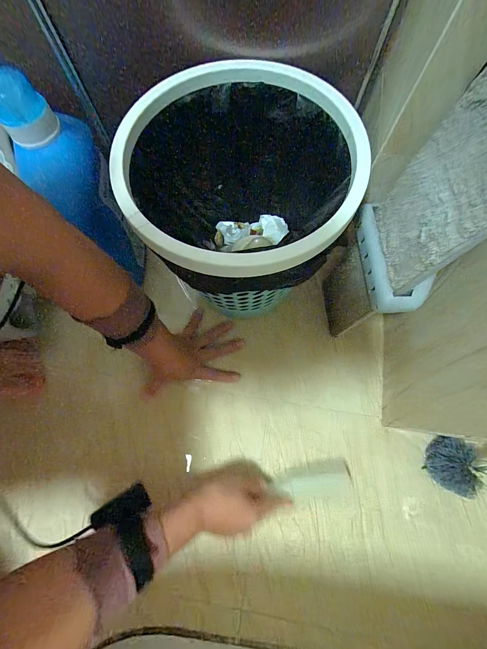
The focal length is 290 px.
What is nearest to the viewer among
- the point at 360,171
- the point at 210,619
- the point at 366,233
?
the point at 360,171

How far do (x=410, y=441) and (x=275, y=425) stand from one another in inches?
8.63

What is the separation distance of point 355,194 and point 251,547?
49.5 cm

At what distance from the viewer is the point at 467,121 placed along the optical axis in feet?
0.720

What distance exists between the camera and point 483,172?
0.680ft

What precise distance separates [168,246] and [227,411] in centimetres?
32.2

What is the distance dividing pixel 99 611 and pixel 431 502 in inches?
17.92

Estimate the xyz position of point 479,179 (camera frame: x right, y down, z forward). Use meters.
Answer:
(0.173, -0.106, 0.211)

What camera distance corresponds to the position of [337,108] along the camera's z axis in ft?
1.074

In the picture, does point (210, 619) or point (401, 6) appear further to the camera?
point (210, 619)

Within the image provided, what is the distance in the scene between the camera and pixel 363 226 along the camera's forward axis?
366 millimetres

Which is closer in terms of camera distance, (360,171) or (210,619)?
(360,171)

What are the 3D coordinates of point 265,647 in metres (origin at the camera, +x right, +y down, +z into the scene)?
(0.030, 0.444, 0.396)

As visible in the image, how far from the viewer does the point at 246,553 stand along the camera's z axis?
0.431m

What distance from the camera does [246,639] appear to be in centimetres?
40.1

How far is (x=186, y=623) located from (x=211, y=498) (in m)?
0.203

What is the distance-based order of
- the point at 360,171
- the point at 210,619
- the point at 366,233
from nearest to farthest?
1. the point at 360,171
2. the point at 366,233
3. the point at 210,619

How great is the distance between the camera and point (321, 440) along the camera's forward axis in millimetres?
475

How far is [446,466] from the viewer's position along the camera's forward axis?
42.6 cm

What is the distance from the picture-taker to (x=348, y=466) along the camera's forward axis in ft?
1.508

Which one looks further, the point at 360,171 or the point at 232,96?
the point at 232,96

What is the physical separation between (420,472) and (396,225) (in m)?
0.388

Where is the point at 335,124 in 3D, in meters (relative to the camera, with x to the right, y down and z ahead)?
(0.108, -0.235, 0.339)
